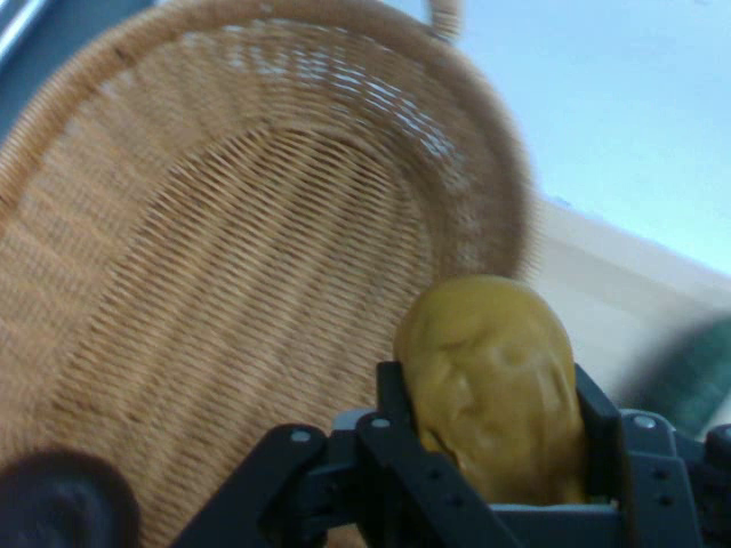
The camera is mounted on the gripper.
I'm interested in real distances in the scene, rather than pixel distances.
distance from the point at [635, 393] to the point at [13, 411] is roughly 32.9 centimeters
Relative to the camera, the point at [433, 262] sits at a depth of 38.2 centimeters.
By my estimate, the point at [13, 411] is 36.5 centimeters from the camera.
